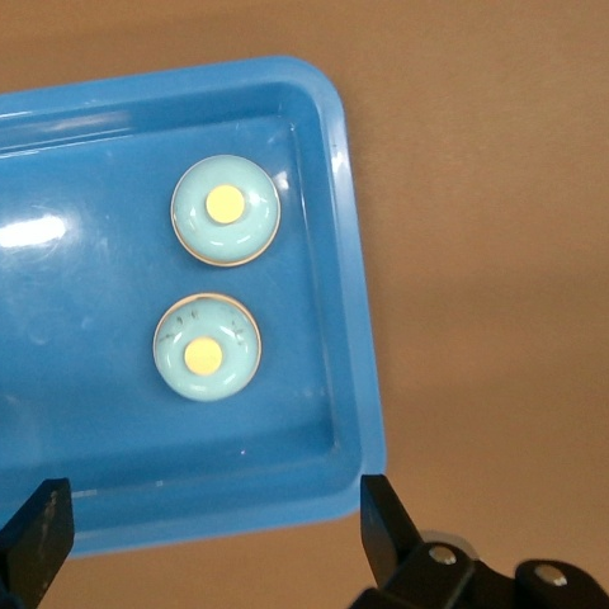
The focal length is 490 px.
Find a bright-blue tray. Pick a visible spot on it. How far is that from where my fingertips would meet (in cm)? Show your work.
Where the fingertips would meet: pixel (216, 485), depth: about 16.4 cm
Bright-blue tray: pixel (24, 202), depth: about 29.6 cm
Ahead = object depth - fingertip depth = 29.6 - 16.4 = 13.2 cm
Right of the fingertips: about -12.5 cm
Down from the fingertips: about -12.3 cm
Distance = sqrt(ahead^2 + right^2 + down^2) = sqrt(13.2^2 + (-12.5)^2 + (-12.3)^2) = 21.9 cm
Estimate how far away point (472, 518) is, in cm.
31.9
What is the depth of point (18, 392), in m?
0.306
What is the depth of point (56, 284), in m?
0.301
